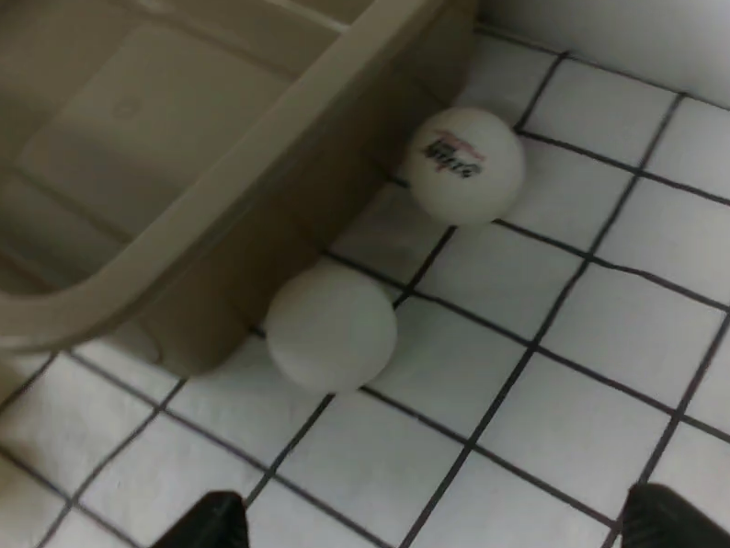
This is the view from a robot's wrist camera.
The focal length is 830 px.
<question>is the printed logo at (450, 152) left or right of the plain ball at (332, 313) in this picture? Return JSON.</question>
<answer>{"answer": "right"}</answer>
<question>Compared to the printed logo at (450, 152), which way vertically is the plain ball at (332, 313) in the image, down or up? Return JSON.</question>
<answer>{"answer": "down"}</answer>
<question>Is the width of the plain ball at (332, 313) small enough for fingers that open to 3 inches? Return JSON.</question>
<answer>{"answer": true}</answer>
